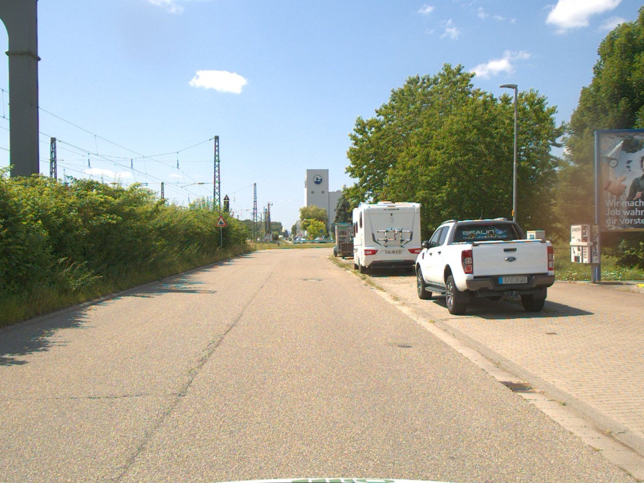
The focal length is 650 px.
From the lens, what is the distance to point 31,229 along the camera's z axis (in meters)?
12.6

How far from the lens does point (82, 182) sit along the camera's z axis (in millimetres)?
18877

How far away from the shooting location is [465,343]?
32.0ft

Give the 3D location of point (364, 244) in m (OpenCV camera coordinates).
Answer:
(1.69, 0.12, 25.64)

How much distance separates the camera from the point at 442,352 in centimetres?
879

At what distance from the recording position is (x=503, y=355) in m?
8.47

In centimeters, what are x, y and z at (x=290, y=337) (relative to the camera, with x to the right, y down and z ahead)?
(-49, 141, 1005)

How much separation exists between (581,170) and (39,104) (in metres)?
21.3

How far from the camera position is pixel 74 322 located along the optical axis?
11.3 metres

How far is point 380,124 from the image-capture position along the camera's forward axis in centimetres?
3672

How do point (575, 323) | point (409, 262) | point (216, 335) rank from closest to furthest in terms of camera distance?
1. point (216, 335)
2. point (575, 323)
3. point (409, 262)

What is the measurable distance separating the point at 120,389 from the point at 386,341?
444 cm

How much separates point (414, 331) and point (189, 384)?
4979 mm

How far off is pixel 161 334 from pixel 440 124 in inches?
1000

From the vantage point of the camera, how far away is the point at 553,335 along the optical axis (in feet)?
32.3

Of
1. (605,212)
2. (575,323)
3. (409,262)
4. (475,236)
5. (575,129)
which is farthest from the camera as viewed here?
(575,129)

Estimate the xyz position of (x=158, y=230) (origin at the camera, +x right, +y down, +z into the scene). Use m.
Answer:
(-5.65, -0.38, 22.35)

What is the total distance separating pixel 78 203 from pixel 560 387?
13.5 metres

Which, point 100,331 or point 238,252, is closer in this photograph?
point 100,331

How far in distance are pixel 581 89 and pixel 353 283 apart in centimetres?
1429

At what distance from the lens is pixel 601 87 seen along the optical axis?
27173 millimetres

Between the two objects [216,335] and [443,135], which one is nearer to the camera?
[216,335]

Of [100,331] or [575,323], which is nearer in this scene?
[100,331]
